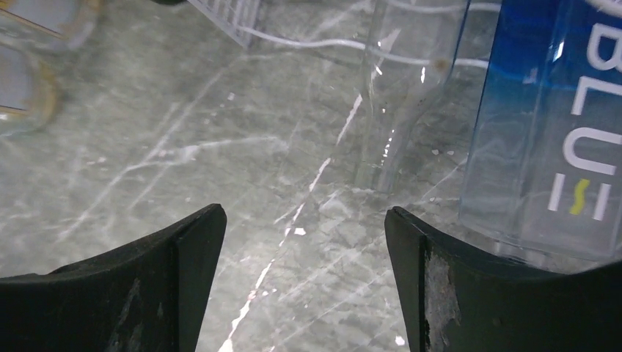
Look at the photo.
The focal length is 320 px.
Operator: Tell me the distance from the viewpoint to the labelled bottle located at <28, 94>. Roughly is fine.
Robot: Roughly 290 millimeters.
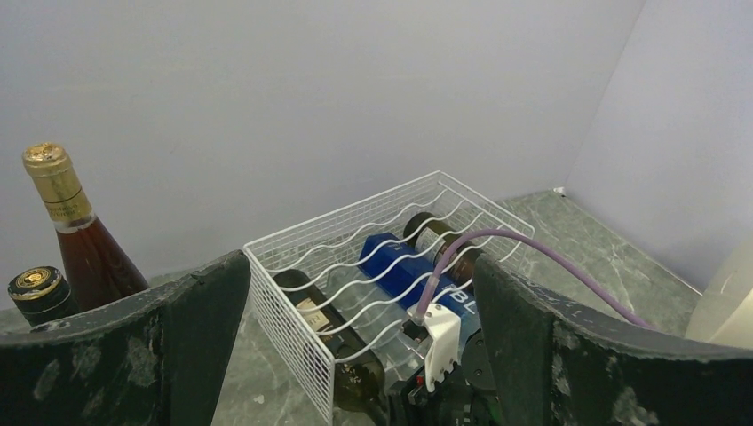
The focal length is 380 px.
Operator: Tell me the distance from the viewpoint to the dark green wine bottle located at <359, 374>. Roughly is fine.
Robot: Roughly 444 millimeters.
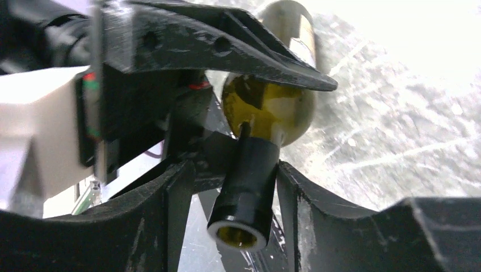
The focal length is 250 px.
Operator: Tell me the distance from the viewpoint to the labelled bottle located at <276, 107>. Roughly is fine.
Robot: Roughly 154 millimeters.
